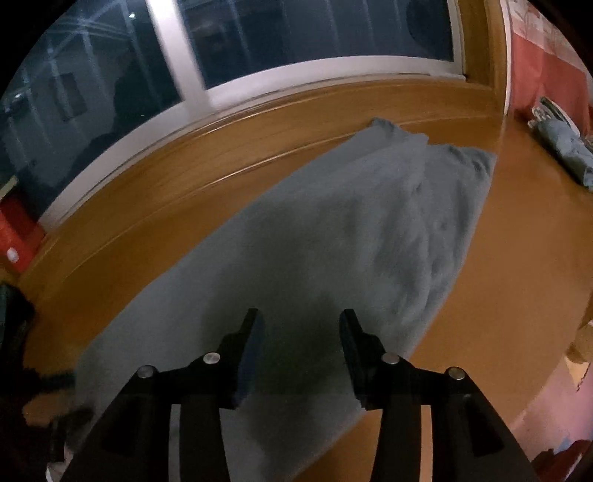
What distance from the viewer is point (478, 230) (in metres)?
0.16

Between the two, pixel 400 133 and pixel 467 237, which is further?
pixel 400 133

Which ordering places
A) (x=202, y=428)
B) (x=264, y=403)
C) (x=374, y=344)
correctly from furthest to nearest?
(x=264, y=403), (x=374, y=344), (x=202, y=428)

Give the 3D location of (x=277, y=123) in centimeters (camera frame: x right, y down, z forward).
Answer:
(-2.4, -15.4, 23.4)

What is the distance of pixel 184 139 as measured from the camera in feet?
0.69

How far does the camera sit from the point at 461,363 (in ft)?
0.35

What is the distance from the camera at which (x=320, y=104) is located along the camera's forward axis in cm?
23.0

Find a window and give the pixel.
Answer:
[259,48]

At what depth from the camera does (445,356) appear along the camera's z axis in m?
0.12

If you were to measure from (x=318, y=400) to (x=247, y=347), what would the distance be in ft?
0.22

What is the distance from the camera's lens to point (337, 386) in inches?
4.78

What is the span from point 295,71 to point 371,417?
41.7cm

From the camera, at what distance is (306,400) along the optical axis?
120 millimetres

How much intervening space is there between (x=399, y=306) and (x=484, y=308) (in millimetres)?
72

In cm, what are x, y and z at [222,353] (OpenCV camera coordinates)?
(-3.0, 3.9, 8.4)

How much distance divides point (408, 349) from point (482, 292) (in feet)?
0.25

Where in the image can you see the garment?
(333, 237)

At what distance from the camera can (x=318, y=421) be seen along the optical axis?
0.11 metres

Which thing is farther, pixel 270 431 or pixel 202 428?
pixel 270 431
